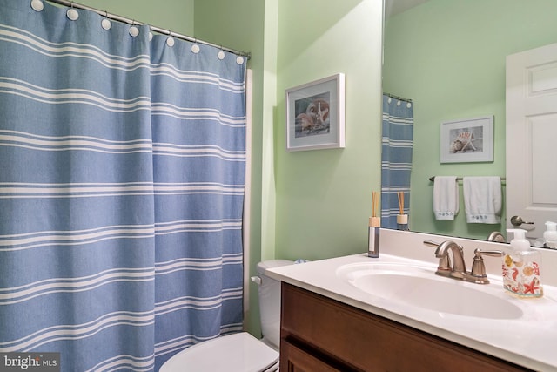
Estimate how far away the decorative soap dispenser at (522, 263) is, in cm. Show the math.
Endpoints: (518, 228), (523, 297)
Real span ≈ 17.5 cm
Span in the image = √((523 − 518)² + (297 − 228)²) = 69 px
Focal length ≈ 310 px
Depth = focal length × real span / span in the image = 310 × 17.5 / 69 = 78.6 cm
